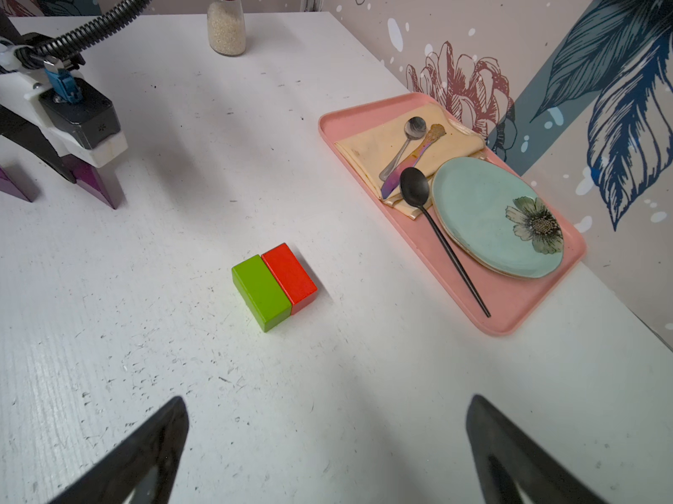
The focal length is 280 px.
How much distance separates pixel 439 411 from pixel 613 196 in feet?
1.27

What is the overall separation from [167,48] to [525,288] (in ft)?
2.10

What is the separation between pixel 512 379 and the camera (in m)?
0.31

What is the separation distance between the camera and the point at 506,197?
445 mm

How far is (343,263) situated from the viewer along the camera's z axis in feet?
1.09

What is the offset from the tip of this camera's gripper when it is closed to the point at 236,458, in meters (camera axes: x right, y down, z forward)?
(-0.076, 0.101, 0.125)

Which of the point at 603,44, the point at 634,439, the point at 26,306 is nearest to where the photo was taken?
the point at 26,306

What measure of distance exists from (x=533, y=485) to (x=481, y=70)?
0.57 meters

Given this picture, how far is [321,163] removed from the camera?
408 millimetres

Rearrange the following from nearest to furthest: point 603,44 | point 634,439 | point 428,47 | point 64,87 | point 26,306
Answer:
point 64,87, point 26,306, point 634,439, point 603,44, point 428,47

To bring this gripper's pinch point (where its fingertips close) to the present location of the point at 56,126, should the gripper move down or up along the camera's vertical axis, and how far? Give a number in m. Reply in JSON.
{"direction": "up", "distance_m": 0.132}

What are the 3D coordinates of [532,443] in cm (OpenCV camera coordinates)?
(5.0, 4.6, 7.5)

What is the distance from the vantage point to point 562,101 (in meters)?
0.42

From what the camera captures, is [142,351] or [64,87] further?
[142,351]

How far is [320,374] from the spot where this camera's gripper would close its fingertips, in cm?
18.0

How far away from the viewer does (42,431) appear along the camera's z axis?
0.20 meters

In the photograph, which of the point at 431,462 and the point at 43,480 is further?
the point at 431,462

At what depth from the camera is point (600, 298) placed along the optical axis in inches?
15.86

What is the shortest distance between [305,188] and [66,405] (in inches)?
11.80

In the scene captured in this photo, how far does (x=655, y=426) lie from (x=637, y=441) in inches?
1.47

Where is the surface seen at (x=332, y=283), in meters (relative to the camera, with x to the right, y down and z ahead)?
(-0.005, 0.033, 0.316)

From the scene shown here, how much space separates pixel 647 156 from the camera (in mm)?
371

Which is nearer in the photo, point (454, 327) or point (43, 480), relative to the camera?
point (43, 480)

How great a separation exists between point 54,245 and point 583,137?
2.164ft

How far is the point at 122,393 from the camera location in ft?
0.73

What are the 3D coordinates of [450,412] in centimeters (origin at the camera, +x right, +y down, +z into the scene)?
(10.9, 14.5, 27.8)

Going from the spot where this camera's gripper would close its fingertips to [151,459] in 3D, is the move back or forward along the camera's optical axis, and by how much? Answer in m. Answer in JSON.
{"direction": "back", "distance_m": 0.020}
